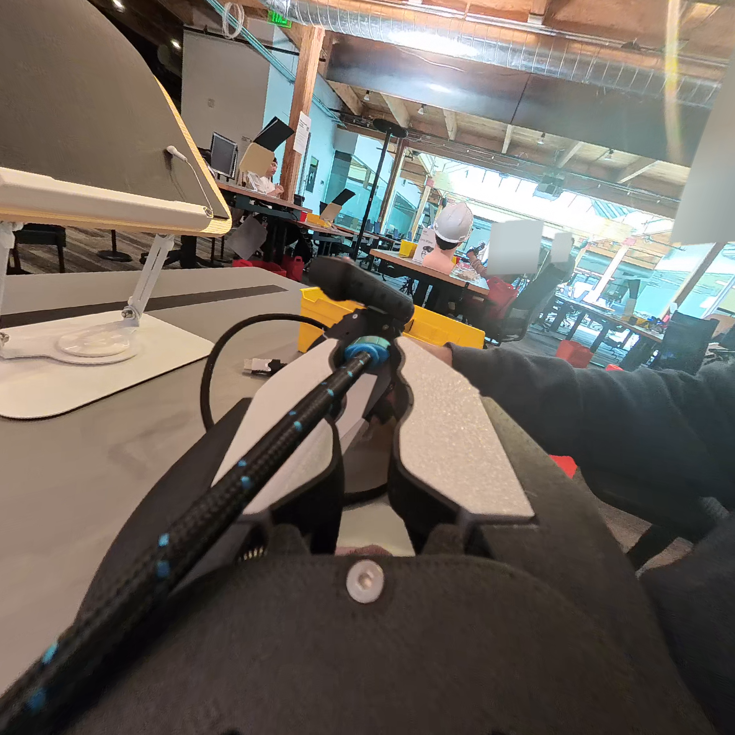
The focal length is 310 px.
Give the range difference of the spot at (610,347) relative to the spot at (575,698).
a. 15.1 ft b. 7.6 ft
=> a.
Give me the range from the camera to the spot at (359,357).
a. 0.2 ft b. 0.4 ft c. 0.1 ft d. 0.7 ft
=> b.
Would you say the spot at (668,185) is behind the spot at (687,5), depth-wise, from the camera's view?
a. No b. Yes
=> b.
I want the one farther from the camera, the spot at (617,360) or the spot at (267,253).
a. the spot at (617,360) b. the spot at (267,253)
=> a.
Distance of the spot at (617,360) relative to the spot at (668,185)?
a. 16.2 ft b. 6.0 ft c. 9.8 ft
=> c.
